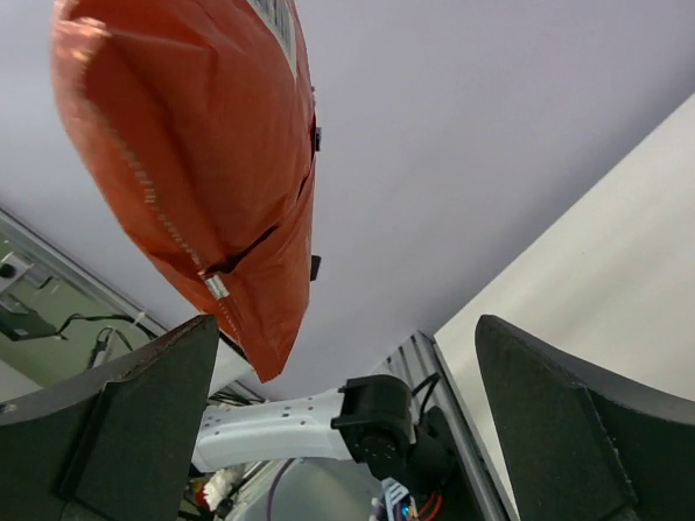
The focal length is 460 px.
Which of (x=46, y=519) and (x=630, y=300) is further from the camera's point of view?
(x=630, y=300)

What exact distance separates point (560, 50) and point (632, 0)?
0.117m

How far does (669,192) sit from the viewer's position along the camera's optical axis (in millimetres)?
548

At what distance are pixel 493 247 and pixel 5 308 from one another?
2.489 feet

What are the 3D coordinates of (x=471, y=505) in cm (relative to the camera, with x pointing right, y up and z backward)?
(12.4, -24.4, -44.7)

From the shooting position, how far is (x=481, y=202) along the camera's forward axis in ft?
2.409

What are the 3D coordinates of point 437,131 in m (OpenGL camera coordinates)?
(0.138, 0.197, -0.697)

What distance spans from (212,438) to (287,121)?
456 millimetres

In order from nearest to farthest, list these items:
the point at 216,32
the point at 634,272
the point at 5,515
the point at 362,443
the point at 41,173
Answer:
the point at 5,515 < the point at 216,32 < the point at 362,443 < the point at 634,272 < the point at 41,173

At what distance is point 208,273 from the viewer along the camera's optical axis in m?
0.157

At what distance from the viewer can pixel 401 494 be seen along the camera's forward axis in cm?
54.7

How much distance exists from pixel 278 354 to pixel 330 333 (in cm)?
58.0

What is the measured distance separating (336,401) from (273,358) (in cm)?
28.2

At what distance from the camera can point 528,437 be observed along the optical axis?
0.106 meters

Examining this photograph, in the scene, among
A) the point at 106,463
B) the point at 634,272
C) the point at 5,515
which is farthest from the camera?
the point at 634,272

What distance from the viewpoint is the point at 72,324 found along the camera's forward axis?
31.58 inches

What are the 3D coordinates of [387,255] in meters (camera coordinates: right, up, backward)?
(0.066, 0.007, -0.757)

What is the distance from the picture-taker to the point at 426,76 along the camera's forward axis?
672mm

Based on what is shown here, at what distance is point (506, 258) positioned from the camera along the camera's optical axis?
2.514 ft

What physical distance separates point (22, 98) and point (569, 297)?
0.815 metres

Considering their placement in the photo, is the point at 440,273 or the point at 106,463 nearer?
the point at 106,463

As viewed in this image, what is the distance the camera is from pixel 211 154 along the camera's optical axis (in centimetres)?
12.4

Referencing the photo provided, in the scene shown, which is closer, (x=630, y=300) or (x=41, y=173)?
(x=630, y=300)
